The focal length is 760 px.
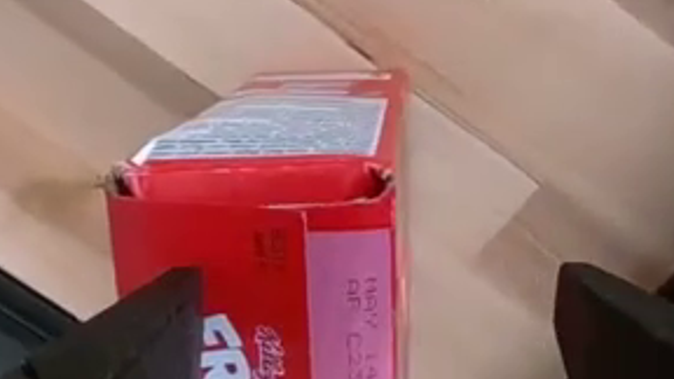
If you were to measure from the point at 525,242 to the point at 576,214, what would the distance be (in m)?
0.02

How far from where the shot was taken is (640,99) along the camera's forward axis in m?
0.22

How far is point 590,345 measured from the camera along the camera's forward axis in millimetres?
96

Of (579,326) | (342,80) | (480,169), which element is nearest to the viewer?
(579,326)

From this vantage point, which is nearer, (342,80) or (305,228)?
(305,228)

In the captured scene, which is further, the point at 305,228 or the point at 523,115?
the point at 523,115

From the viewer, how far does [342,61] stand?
0.728 feet

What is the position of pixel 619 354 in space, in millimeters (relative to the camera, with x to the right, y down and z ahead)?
(32, 19, 88)

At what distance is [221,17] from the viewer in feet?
0.72

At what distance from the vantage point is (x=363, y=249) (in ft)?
0.35

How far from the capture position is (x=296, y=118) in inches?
5.58

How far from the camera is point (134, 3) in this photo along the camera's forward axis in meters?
0.22

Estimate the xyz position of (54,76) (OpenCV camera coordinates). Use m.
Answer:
(-0.087, -0.035, 0.231)

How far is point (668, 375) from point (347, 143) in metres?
0.06

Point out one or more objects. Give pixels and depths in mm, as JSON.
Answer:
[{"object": "red box", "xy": [272, 305], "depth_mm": 110}]

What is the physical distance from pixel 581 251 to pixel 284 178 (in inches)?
6.17

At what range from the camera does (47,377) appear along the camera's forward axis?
70 mm

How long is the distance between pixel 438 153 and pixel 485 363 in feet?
0.25
